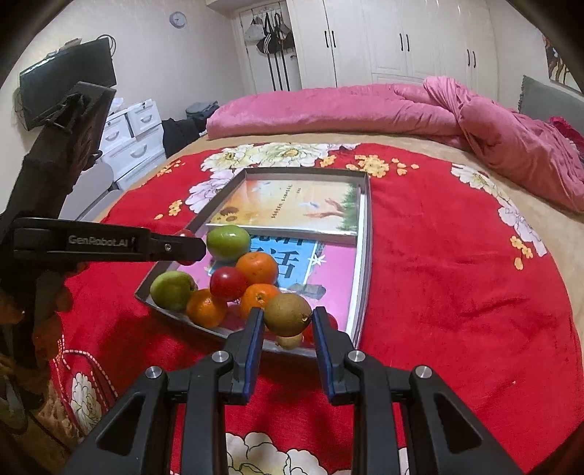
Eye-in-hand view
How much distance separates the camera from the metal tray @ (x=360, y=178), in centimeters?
approx. 34.4 cm
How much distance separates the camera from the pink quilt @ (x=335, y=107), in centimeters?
approx. 60.1 cm
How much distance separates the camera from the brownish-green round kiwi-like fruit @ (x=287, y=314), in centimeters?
approx. 11.1 cm
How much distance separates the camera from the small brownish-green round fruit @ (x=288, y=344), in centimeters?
approx. 16.3 cm
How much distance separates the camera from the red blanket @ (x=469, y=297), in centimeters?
approx. 17.6 cm
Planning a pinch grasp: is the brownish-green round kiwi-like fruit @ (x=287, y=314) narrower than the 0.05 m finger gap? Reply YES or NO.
YES
